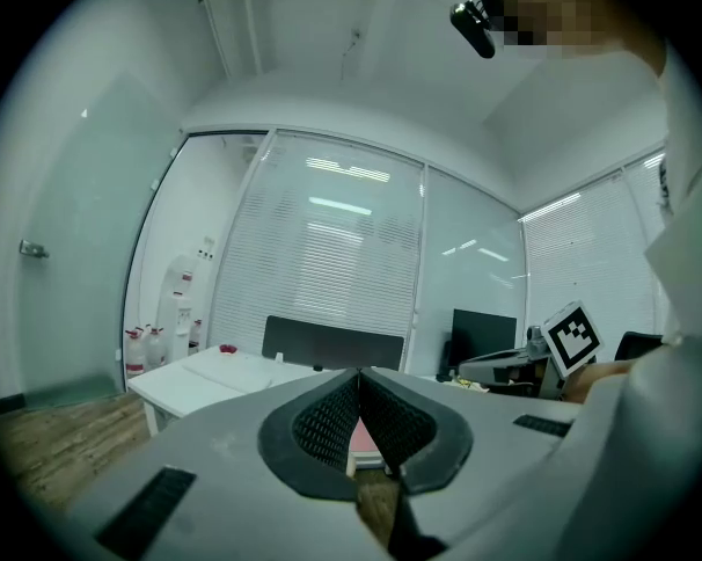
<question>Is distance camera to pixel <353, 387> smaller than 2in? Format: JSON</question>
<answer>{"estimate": false}</answer>
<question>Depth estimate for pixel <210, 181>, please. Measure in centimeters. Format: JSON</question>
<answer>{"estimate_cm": 149.9}</answer>
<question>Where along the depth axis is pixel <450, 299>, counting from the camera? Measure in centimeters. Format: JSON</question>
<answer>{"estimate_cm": 110.9}</answer>
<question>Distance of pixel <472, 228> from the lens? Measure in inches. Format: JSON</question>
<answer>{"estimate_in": 48.5}</answer>
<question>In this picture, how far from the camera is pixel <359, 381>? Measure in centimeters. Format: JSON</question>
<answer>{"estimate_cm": 10.0}</answer>
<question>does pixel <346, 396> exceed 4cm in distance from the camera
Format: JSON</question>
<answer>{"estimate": true}</answer>
